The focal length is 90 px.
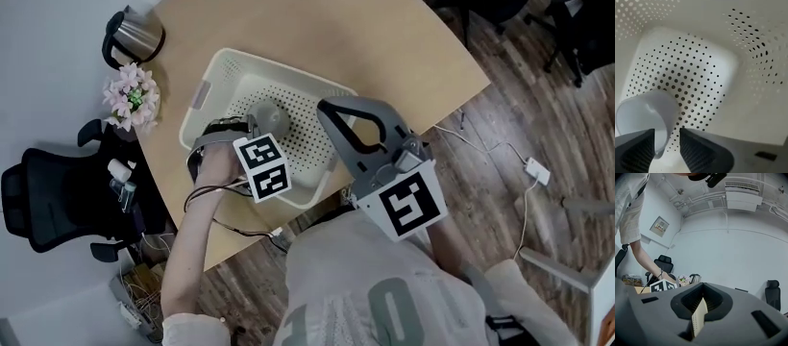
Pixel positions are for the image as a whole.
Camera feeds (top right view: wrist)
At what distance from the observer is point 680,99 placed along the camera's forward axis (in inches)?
8.28

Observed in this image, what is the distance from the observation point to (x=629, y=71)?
0.185 m

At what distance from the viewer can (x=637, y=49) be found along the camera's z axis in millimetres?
186

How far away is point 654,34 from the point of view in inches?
7.48

